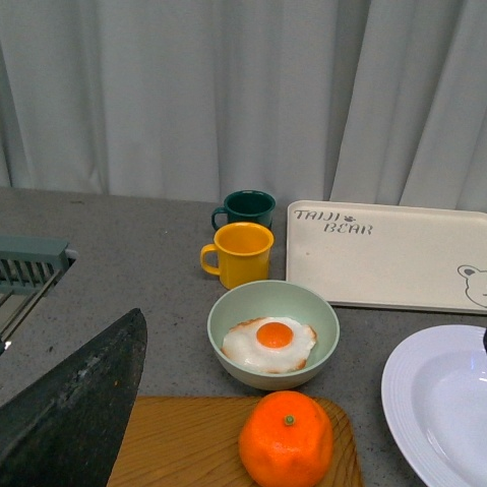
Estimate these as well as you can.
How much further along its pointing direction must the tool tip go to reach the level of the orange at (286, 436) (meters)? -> 0.108 m
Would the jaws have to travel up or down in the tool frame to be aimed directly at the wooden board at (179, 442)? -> down
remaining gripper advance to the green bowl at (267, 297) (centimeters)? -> 29.7 cm
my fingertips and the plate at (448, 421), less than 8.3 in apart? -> no
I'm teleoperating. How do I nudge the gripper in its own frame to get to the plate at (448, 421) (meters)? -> right by 0.155 m, down by 0.266 m, forward by 0.171 m
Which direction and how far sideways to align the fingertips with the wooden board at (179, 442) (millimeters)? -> left by 91 mm
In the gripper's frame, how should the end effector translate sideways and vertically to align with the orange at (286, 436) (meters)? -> left by 0.002 m, down by 0.198 m
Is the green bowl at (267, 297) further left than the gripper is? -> yes
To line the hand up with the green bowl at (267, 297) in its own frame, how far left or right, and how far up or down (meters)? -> left by 0.018 m, down by 0.213 m
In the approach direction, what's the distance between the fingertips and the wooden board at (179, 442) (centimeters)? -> 13.7 cm
